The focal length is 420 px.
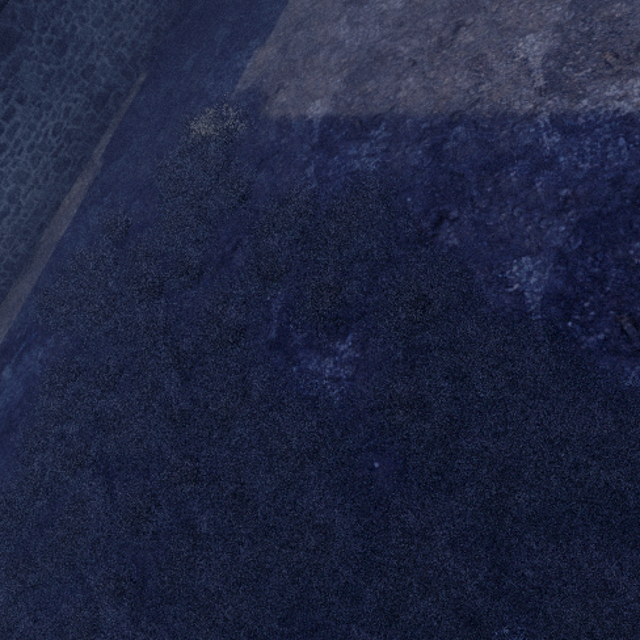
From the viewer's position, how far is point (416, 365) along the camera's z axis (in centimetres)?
421

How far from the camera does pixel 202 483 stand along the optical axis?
17.0ft

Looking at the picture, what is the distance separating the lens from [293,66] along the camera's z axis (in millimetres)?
7886

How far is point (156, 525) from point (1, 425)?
526cm

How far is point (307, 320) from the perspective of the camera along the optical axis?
17.1 ft

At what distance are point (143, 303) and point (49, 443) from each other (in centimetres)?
266

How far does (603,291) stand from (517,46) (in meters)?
3.73

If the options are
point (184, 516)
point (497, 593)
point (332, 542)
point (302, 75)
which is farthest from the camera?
point (302, 75)

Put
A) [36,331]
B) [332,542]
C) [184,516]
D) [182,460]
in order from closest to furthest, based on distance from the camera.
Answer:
[332,542], [184,516], [182,460], [36,331]

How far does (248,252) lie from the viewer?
6.15 meters

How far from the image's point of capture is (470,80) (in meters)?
5.62

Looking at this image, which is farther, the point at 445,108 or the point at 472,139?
the point at 445,108

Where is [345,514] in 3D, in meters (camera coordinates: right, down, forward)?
(0.27, 1.91, 4.16)

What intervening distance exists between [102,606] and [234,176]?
6.32m

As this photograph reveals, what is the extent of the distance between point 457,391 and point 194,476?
348cm

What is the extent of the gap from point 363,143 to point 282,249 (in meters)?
2.02

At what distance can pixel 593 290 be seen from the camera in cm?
395

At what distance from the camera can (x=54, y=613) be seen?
5.82 metres

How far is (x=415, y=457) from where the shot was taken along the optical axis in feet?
13.4

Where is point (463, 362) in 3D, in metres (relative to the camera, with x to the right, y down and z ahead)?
(1.41, 0.41, 4.01)

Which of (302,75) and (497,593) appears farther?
(302,75)

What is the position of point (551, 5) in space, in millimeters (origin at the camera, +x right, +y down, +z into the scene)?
(3108, -4207, 5365)

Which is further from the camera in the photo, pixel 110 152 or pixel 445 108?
pixel 110 152
